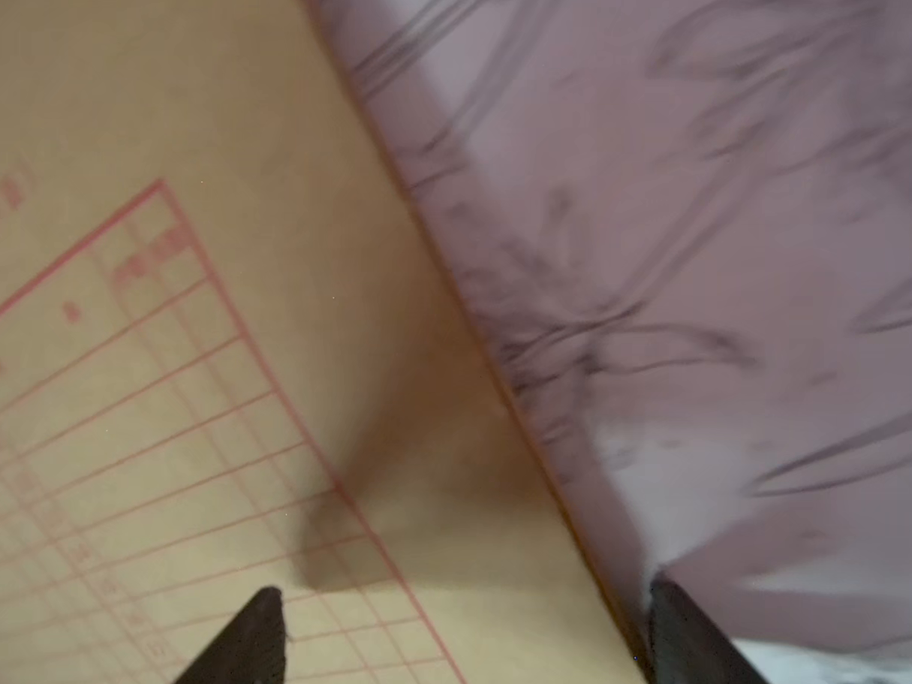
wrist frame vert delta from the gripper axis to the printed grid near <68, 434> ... 2 cm up
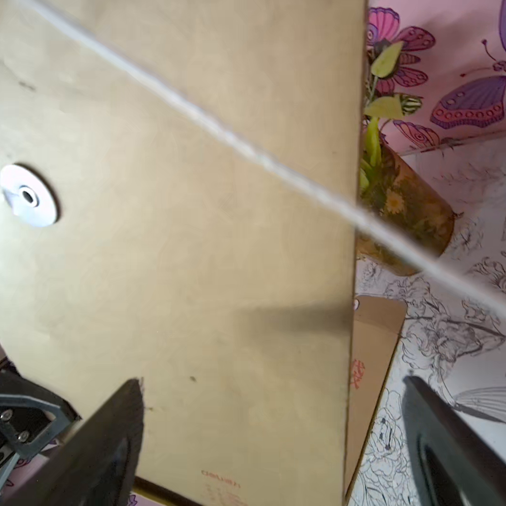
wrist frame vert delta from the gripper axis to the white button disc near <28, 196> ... 3 cm up
